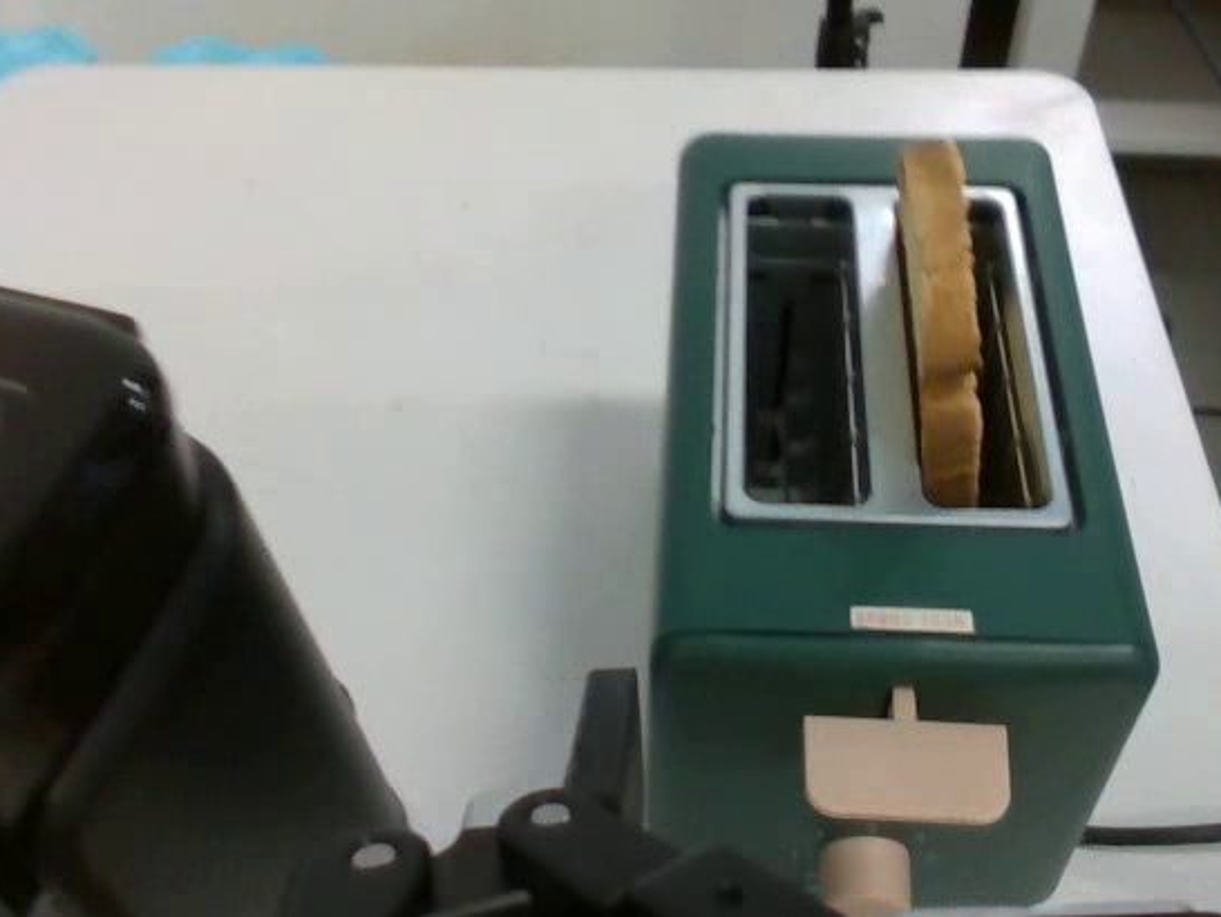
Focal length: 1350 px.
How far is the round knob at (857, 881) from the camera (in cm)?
39.6
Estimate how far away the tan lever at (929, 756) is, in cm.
32.4
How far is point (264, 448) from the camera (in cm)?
57.4
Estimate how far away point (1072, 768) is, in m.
0.366
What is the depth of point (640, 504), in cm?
56.0
